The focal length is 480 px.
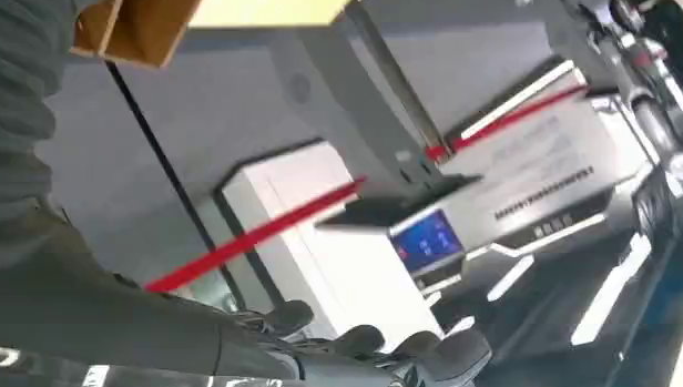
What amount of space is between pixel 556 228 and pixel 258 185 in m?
5.069

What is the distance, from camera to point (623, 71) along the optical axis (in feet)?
5.594

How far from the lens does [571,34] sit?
3013 mm

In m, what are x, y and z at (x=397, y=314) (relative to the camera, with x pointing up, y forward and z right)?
(-0.894, 3.479, 0.417)

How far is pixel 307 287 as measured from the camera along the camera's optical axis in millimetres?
3321

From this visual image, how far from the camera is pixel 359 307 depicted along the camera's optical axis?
10.993 ft

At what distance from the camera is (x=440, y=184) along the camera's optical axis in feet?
4.712

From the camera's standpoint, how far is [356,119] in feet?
4.671

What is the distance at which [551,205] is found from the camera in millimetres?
6861

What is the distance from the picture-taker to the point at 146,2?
285mm

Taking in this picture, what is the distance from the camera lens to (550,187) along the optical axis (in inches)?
268.58

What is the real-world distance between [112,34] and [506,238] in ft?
24.855

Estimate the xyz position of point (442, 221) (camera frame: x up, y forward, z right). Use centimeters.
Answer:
(-46.0, 778.2, 167.4)

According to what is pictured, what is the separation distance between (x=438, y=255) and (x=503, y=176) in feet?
5.364

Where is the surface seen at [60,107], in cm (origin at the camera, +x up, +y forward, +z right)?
(32.0, 187.7, -104.6)
